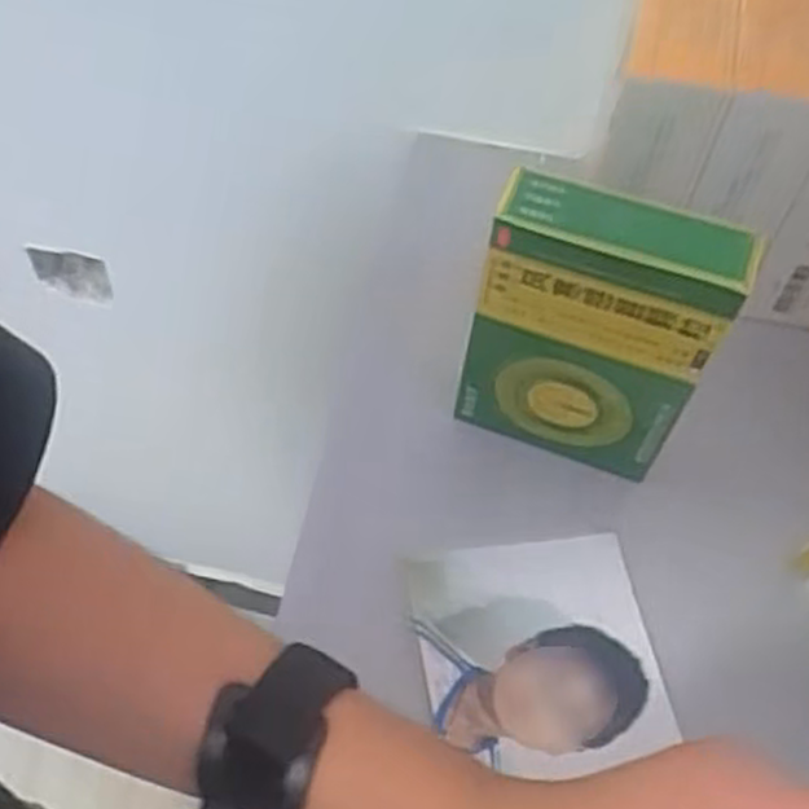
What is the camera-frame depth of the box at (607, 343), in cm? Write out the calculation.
Edge pixels: (639, 201), (555, 454)
Real size across the view ≈ 11.6 cm
Size in the image = √((639 - 555)² + (454 - 201)²) = 267 px
Focal length ≈ 1020 px
Depth = focal length × real size / size in the image = 1020 × 11.6 / 267 = 44.3 cm
